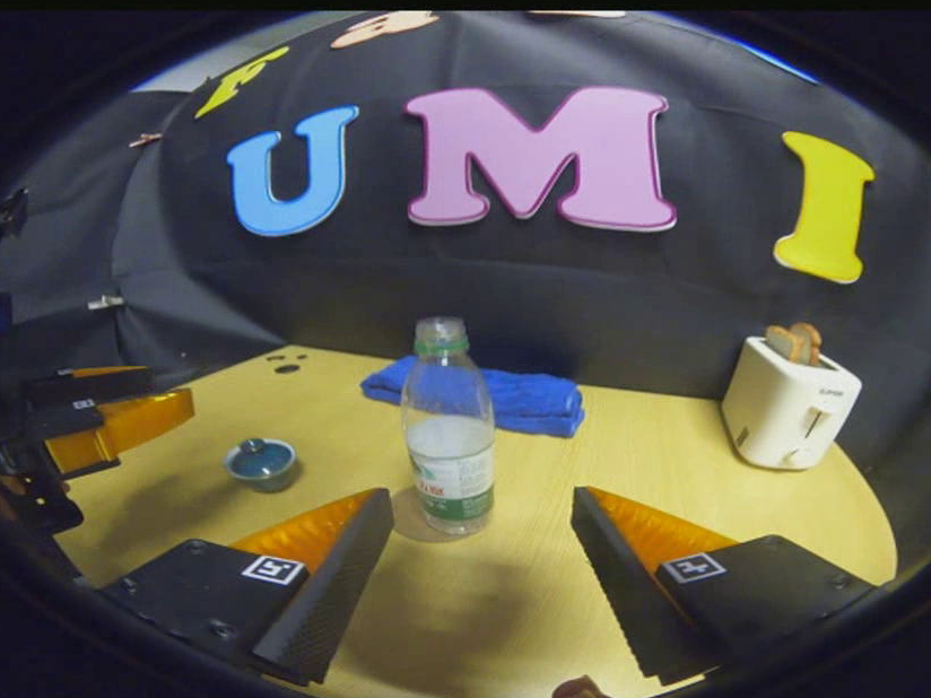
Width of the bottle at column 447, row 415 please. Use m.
0.06 m.
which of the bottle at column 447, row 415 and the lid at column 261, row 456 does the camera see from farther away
The lid.
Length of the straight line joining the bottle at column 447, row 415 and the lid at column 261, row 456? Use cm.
24 cm.
